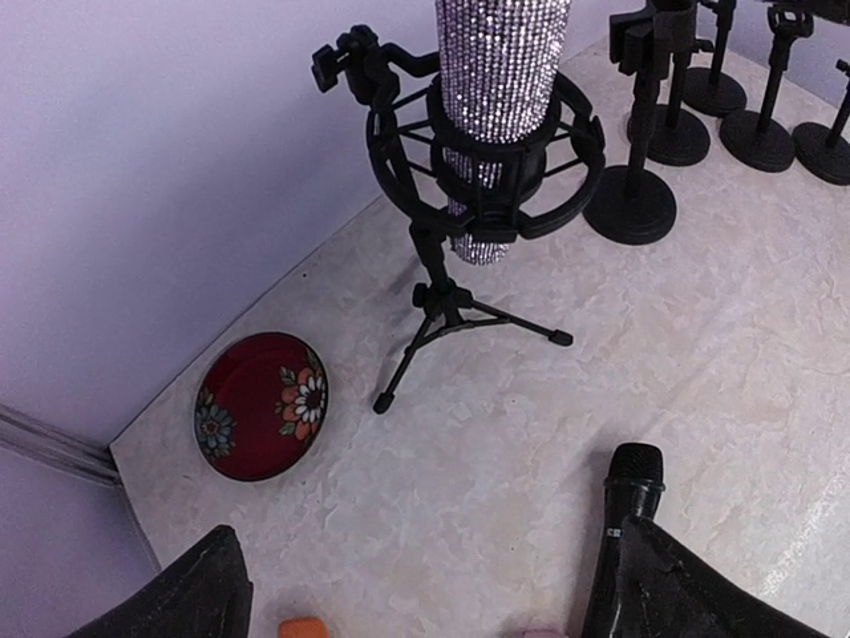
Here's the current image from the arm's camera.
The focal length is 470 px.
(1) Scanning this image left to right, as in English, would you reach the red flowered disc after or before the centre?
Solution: Before.
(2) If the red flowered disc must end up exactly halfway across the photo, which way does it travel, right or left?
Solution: Right.
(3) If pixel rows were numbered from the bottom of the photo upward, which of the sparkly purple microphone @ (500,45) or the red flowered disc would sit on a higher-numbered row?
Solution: The sparkly purple microphone.
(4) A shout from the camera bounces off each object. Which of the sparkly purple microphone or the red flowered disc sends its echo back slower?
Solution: The red flowered disc.
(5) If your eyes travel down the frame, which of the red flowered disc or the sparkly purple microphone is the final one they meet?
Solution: The red flowered disc.
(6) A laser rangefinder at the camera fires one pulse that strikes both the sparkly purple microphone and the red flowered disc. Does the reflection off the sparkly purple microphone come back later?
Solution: No.
